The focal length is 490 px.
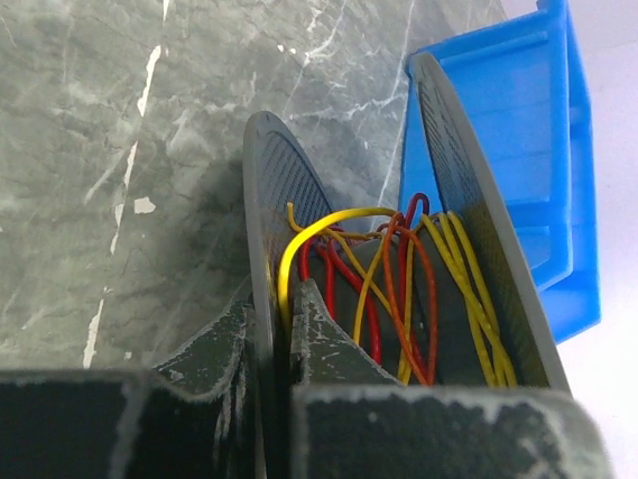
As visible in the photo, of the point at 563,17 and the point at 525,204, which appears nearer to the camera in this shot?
the point at 525,204

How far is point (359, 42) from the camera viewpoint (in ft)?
1.052

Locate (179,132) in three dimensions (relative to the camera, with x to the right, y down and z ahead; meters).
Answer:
(-0.056, -0.043, 0.191)

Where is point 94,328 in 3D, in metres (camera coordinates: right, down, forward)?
(-0.074, 0.029, 0.158)

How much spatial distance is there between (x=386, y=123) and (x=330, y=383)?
0.293 m

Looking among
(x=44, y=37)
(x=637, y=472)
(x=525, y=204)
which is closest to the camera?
(x=44, y=37)

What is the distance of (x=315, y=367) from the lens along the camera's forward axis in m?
0.082

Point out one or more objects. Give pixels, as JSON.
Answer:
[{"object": "spool", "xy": [280, 184]}, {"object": "cables", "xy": [393, 285]}]

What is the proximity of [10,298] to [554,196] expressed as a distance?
26.0cm

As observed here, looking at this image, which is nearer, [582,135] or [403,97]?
[403,97]

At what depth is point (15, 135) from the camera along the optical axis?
0.459 ft

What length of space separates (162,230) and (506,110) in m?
0.237

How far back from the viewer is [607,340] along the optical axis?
64.3cm

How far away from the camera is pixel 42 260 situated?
14.5cm

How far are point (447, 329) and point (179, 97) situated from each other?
0.136 metres

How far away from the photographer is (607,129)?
0.706 m

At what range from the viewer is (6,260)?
0.448ft

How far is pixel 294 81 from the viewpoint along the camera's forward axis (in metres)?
0.258
